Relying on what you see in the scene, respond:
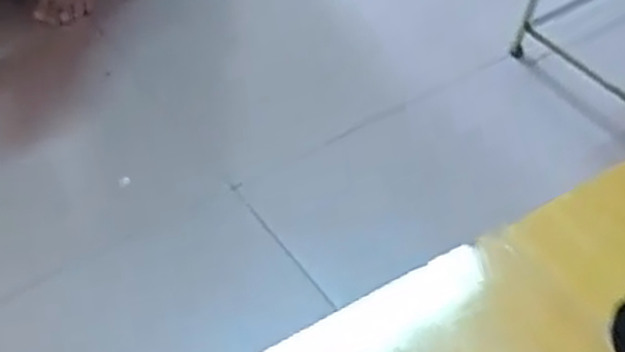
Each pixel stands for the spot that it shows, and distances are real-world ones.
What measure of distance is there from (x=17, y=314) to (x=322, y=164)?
0.530 m

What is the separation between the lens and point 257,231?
128.8 cm

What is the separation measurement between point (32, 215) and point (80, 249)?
108 millimetres

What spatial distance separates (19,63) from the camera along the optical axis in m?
1.472

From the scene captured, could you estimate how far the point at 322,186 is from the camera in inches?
58.55

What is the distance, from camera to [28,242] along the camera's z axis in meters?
1.260

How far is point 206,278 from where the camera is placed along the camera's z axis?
1261mm

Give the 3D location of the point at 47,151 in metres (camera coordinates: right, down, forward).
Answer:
(-0.393, -0.036, 1.346)

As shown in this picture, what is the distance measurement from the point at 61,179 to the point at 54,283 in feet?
0.624

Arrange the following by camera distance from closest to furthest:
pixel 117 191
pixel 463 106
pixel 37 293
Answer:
pixel 37 293
pixel 117 191
pixel 463 106

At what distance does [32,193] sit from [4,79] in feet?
0.845

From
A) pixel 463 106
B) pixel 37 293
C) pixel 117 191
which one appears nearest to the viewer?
pixel 37 293

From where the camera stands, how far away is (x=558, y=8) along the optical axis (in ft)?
4.745

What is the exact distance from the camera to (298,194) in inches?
58.50

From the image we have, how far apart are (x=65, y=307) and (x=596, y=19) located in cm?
94.1

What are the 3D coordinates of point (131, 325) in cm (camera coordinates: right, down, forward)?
(-24.3, 20.0, 121.5)

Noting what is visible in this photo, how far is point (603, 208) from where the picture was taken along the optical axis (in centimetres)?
45.7

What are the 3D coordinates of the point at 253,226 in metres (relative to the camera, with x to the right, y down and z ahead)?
(-0.083, 0.071, 1.286)

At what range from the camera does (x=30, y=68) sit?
1475 mm

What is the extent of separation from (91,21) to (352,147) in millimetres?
502

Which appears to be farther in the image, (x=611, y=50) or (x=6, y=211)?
(x=611, y=50)

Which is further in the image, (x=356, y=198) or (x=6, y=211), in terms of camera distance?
(x=356, y=198)

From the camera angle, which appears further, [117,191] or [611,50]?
[611,50]
